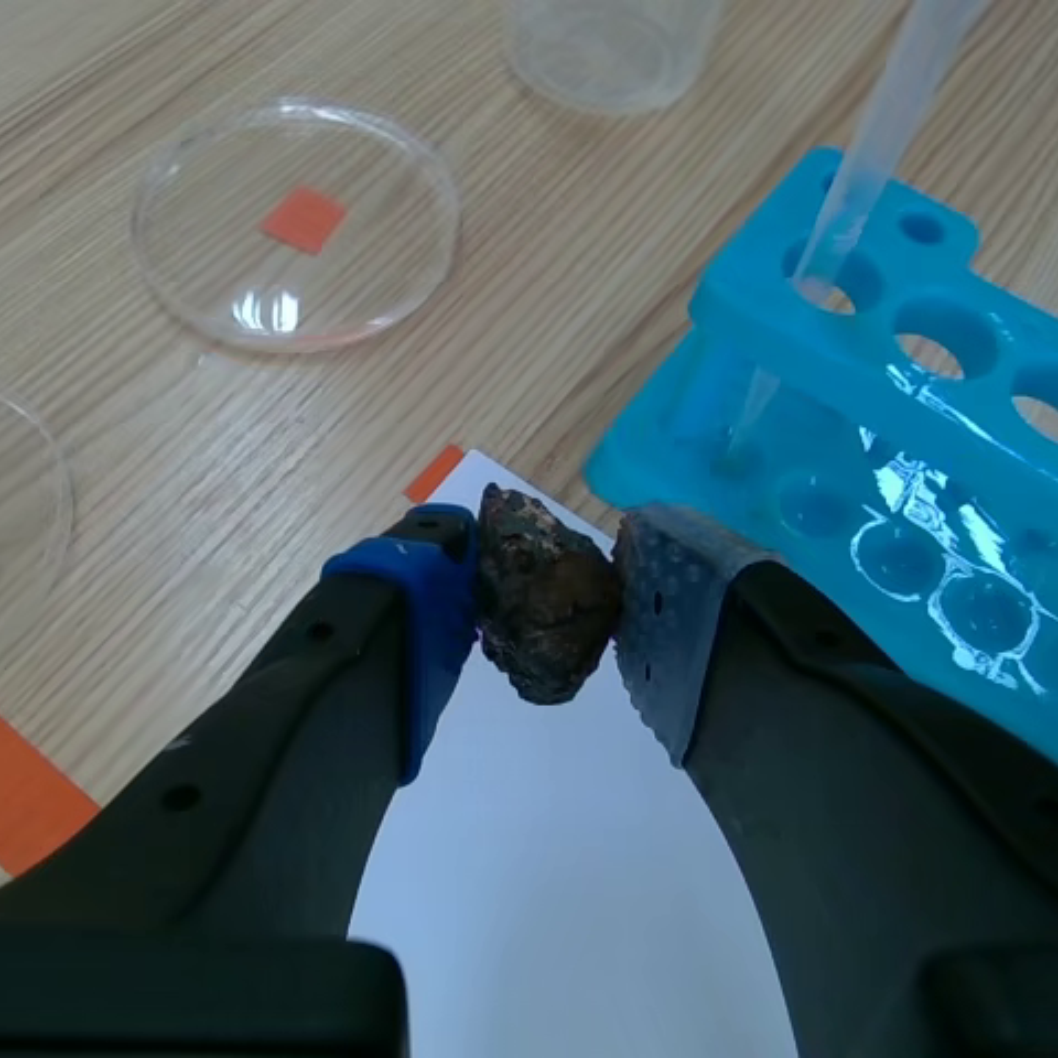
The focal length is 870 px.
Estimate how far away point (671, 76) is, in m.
0.272
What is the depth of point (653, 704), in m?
0.124
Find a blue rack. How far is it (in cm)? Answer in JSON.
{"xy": [992, 439], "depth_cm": 13.6}
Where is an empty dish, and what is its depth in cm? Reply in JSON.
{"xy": [386, 276], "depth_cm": 24.1}
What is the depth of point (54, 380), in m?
0.222
